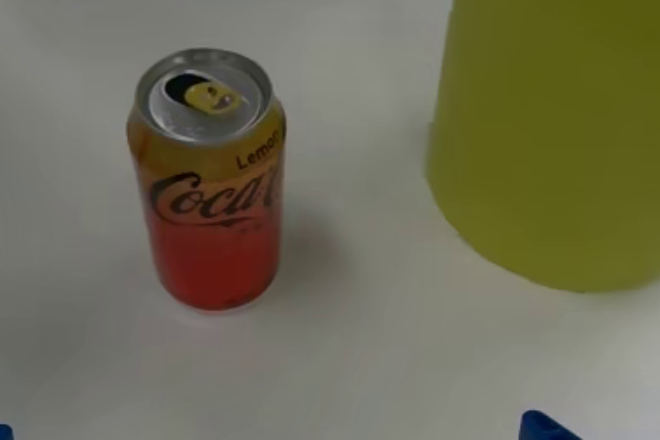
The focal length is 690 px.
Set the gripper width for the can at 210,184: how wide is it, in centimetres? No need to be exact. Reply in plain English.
Measured across, the can at 210,184 comes to 6 centimetres.

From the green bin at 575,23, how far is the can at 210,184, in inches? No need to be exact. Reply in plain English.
Straight-line distance, the green bin at 575,23 to the can at 210,184: 6 inches.

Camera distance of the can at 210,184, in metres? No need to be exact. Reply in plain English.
The can at 210,184 appears at a camera distance of 0.27 metres.

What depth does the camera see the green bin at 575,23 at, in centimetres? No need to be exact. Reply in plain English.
In this image, the depth of the green bin at 575,23 is roughly 25 centimetres.

